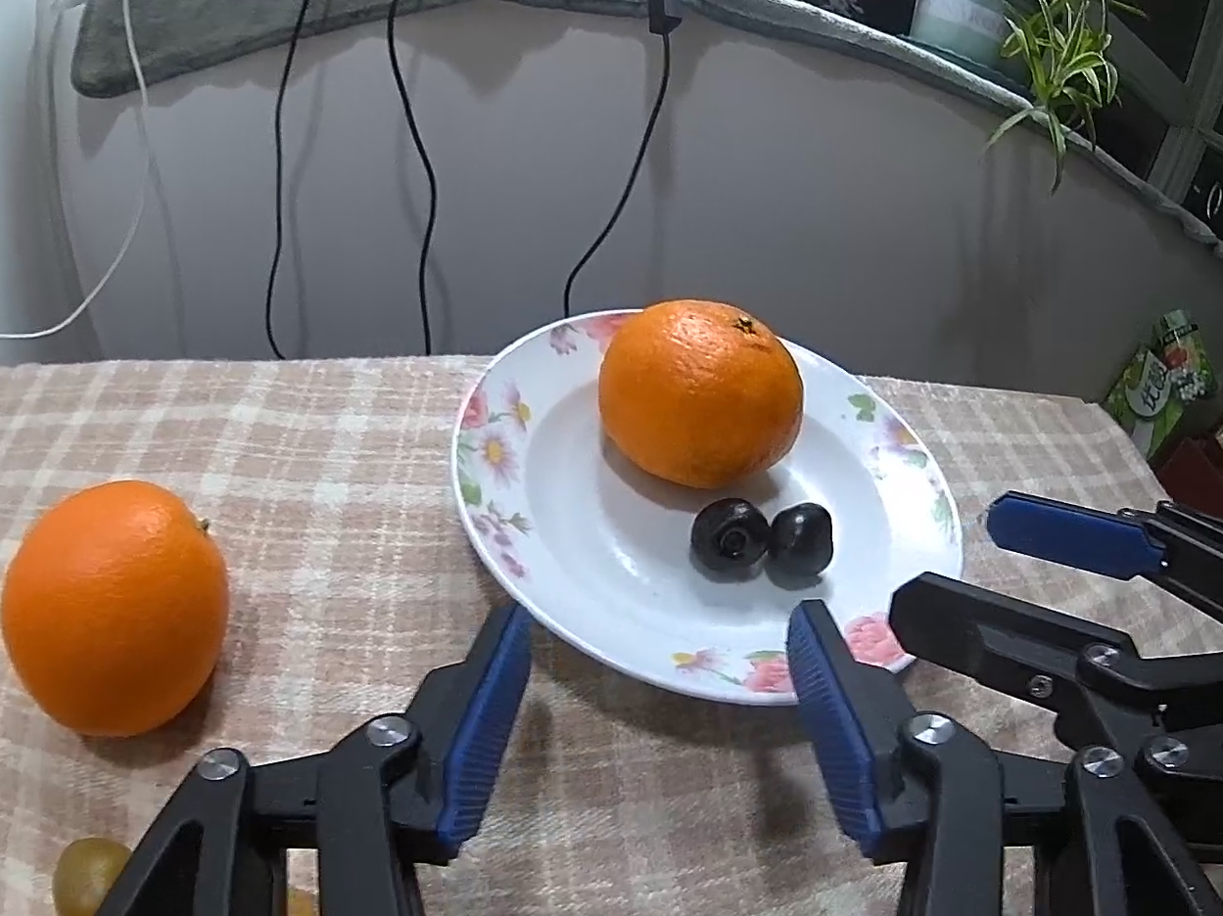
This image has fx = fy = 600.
Which side of the frame should the arm head for if it wants to touch the potted plant: left or right?

right

Would turning the camera right reduce the error in centring the potted plant?

yes

Suppose another picture is butted against this photo's left edge. Is the green carton at (1162,382) nearer that shared border than the opposite edge?

no

Is `depth(the large orange at (699,393)) - depth(the potted plant)` negative or positive?

negative

